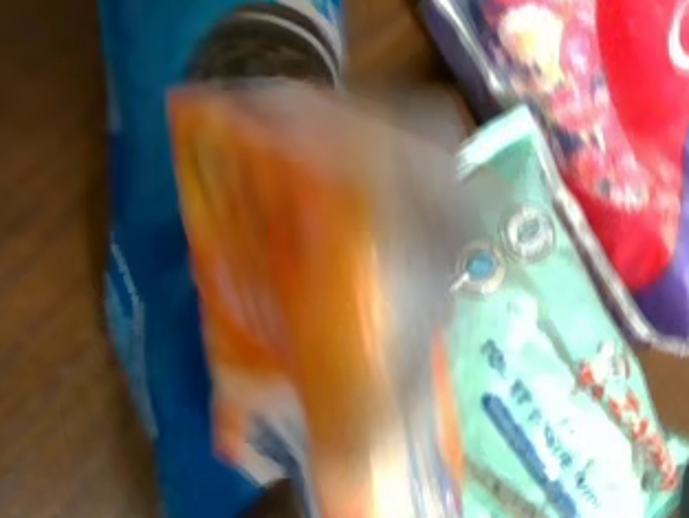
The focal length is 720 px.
camera range to pixel (577, 351) - 17 centimeters.
camera range to pixel (628, 367) - 18 centimeters.
estimated depth of pixel (12, 320) - 17 centimeters.
pixel (608, 481) depth (from camera) - 18 centimeters.
pixel (577, 351) → pixel (12, 320) length - 13 centimeters.
